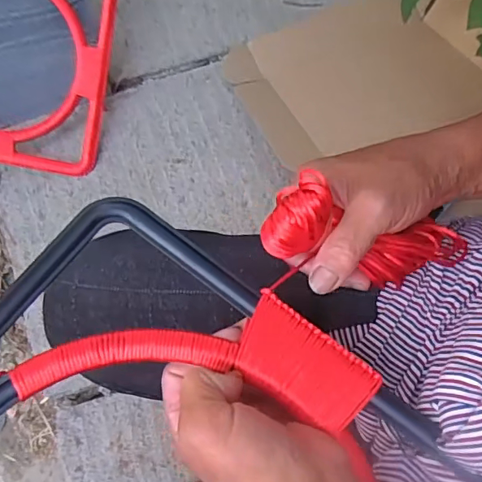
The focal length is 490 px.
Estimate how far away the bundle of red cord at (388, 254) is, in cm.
30.9
